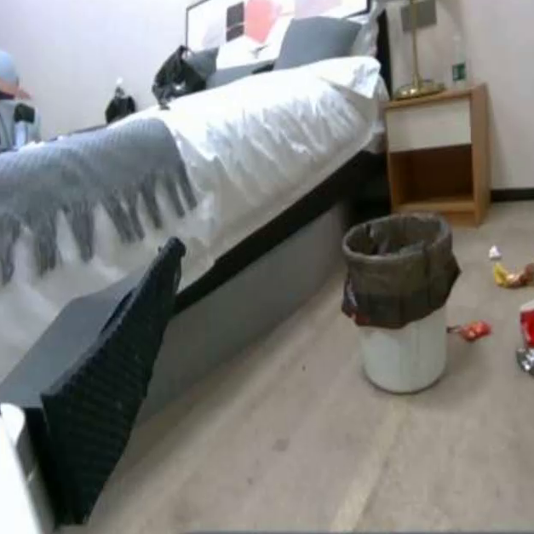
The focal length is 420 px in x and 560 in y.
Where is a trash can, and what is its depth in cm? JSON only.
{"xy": [403, 267], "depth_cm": 85.0}
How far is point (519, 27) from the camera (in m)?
1.787
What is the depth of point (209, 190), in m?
1.051
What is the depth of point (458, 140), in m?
1.726
